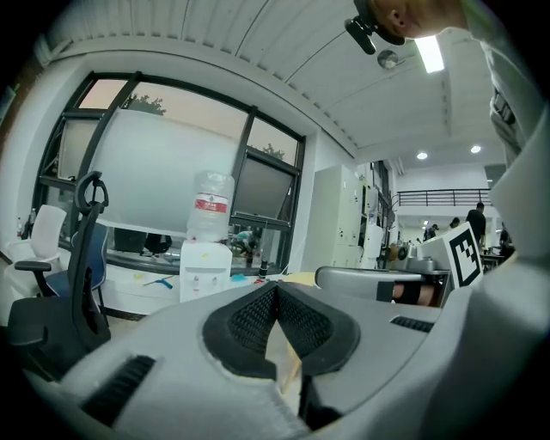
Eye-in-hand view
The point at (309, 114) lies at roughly 1.54 metres from the camera.
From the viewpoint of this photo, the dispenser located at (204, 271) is 0.68 metres away.
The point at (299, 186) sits 1.82 metres from the camera.
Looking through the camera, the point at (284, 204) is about 1.83 metres away.
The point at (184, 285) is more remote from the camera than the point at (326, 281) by 0.50 metres.
